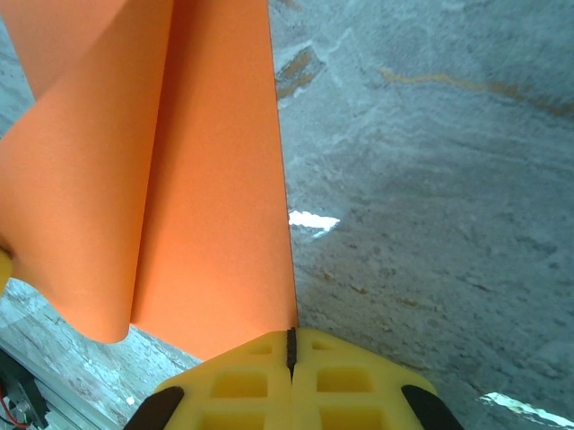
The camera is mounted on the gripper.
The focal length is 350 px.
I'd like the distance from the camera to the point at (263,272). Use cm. About 9.1 cm
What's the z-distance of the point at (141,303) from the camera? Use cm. About 13.3 cm
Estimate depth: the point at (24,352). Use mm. About 291 mm
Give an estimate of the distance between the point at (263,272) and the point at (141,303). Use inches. About 2.7 in
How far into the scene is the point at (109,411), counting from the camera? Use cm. About 22.2 cm
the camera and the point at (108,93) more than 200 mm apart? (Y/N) N
